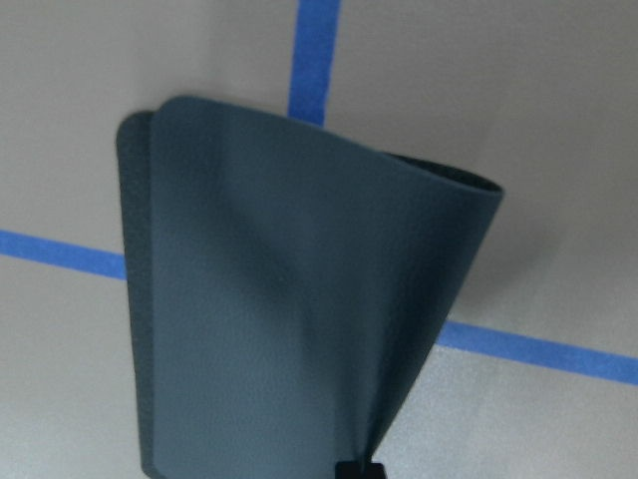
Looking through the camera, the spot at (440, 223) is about 122mm away.
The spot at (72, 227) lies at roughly 155mm from the camera.
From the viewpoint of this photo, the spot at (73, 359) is 186mm away.
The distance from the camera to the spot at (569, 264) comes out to 132mm.
